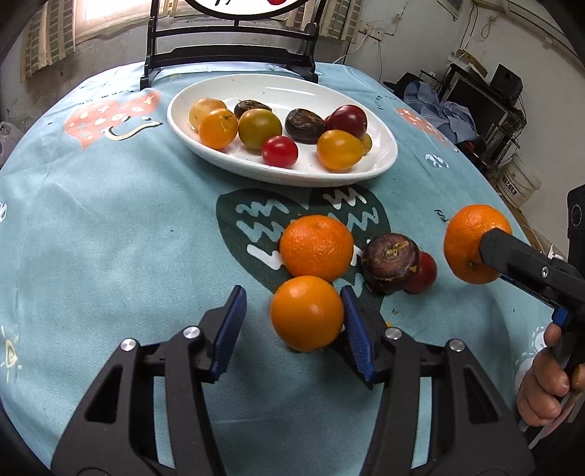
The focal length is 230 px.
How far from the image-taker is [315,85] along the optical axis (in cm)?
29.6

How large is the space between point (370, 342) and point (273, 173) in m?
0.114

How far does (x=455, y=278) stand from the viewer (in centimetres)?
16.9

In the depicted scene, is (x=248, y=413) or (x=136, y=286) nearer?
(x=248, y=413)

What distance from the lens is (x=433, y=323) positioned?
0.453 feet

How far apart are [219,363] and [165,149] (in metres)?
0.187

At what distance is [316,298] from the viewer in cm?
9.9

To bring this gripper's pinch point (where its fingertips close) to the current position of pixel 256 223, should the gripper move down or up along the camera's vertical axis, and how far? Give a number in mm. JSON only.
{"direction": "up", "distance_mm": 40}

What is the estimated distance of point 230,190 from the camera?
0.557 ft

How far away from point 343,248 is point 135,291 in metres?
0.127

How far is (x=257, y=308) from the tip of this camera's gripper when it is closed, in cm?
2.3

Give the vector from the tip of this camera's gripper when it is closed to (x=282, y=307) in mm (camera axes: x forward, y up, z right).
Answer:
(-31, 0, -5)

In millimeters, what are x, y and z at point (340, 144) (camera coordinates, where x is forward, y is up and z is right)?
(179, 75, 41)

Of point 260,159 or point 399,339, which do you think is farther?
point 260,159

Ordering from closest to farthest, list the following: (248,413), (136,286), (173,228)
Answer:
(248,413), (136,286), (173,228)

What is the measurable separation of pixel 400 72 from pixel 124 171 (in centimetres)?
157.6

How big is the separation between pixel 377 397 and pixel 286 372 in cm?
5.8

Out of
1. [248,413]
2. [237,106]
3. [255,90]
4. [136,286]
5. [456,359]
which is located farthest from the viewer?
[255,90]

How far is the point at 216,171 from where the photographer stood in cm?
17.5

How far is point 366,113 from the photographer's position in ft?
0.890

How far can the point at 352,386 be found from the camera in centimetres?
10.3

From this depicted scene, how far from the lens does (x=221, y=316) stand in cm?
8.8

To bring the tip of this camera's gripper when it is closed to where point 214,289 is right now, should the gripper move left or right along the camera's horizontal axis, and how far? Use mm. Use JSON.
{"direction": "left", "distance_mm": 45}

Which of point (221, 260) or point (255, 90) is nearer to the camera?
point (221, 260)

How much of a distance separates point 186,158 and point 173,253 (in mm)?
91

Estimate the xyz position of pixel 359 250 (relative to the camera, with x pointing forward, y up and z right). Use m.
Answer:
(0.167, -0.014, 0.051)

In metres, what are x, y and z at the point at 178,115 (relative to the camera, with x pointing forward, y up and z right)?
(0.181, 0.115, -0.113)
